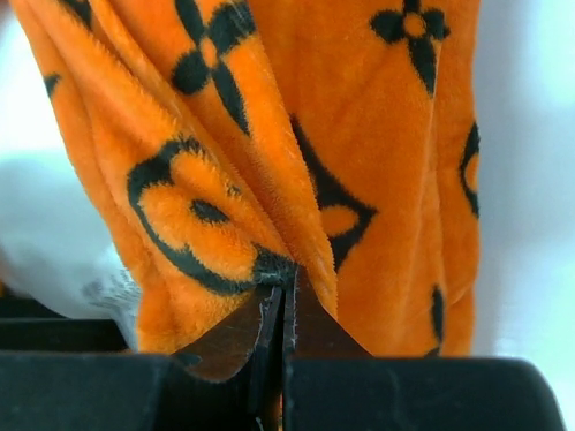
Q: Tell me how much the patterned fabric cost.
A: I can't tell what the fabric cost from a photo.
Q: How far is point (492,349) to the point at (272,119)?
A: 18.9 centimeters
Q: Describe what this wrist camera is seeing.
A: A piece of plush orange fabric with black flower-like and geometric shapes hangs or lies in folds against a pale, blurry background. Dark gripper fingers at the bottom of the view appear to be pinching the fabric, gathering it into creases.
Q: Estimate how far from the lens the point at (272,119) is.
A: 15.4 centimeters
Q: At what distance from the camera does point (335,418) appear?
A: 3.0 centimeters
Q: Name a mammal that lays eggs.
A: The platypus is a mammal that lays eggs.
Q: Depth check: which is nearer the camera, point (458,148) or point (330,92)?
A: point (330,92)
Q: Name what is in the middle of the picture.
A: Orange patterned plush fabric
